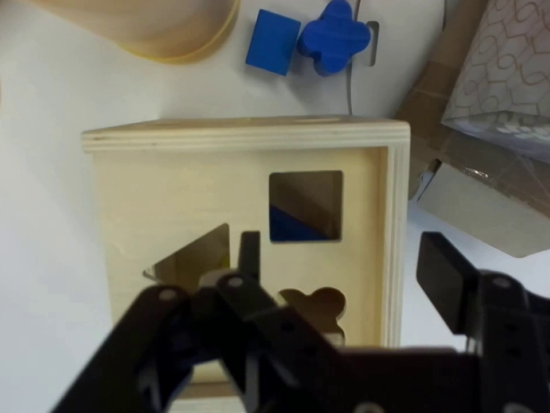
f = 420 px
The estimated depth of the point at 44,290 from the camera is 33.3 cm.
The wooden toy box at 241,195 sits 19.0 cm from the camera.
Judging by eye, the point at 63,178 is 31.2 cm from the camera.
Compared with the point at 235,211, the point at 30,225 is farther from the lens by 12.7 cm.
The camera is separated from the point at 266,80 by 30.5 cm.
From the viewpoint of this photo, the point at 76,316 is 34.1 cm away.
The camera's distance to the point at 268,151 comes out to 17.9 cm.
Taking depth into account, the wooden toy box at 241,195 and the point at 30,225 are 21.8 cm apart.
